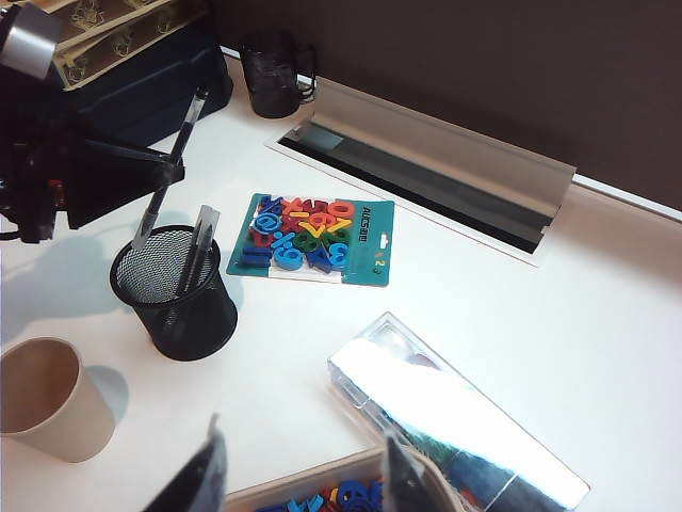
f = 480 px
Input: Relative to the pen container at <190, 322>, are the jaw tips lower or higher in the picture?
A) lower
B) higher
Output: A
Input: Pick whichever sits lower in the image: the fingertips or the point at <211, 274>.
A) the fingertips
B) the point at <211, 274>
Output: A
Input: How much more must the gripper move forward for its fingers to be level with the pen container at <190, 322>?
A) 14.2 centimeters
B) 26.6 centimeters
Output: B
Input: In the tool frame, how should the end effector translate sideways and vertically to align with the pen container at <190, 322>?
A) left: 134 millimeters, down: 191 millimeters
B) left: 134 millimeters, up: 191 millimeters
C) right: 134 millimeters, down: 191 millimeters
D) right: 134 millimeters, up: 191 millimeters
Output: A
